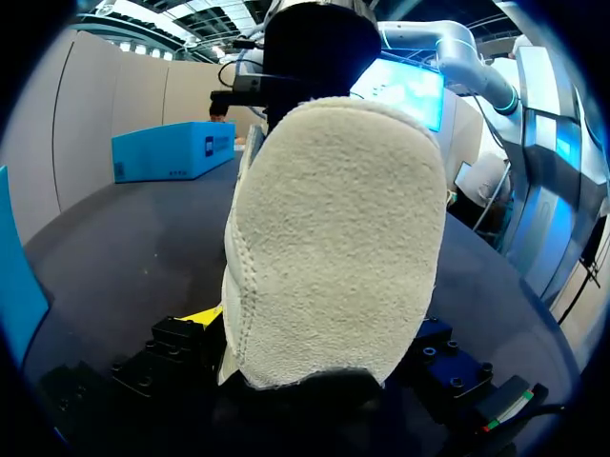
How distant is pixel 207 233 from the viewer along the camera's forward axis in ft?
0.71

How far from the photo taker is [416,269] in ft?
0.16

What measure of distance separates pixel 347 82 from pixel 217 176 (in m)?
0.42

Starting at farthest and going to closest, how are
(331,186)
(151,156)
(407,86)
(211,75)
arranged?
(211,75) → (407,86) → (151,156) → (331,186)

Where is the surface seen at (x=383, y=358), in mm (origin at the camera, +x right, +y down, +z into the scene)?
(24, 38, 49)

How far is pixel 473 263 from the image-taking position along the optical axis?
218mm

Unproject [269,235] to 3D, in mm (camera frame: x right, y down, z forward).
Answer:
(-8, 1, 49)

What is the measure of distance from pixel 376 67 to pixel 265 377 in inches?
87.90

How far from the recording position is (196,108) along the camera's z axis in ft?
6.33

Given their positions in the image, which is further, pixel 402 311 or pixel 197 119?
pixel 197 119

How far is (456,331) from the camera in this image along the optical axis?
0.12 meters

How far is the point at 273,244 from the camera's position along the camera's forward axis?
0.05 metres

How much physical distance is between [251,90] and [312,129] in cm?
11.1

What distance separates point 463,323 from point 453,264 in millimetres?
110

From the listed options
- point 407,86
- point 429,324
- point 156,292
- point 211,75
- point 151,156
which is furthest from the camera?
point 211,75

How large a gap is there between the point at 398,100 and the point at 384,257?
6.905ft

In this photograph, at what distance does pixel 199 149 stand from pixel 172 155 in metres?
0.07

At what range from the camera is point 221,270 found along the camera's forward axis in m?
0.17

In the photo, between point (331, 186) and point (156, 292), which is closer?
point (331, 186)

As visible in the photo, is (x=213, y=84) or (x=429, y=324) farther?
(x=213, y=84)

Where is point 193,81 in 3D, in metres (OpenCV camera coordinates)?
(-1.372, -1.890, 1.690)

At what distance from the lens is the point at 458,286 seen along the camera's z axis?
0.17 meters

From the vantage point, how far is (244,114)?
2126 millimetres
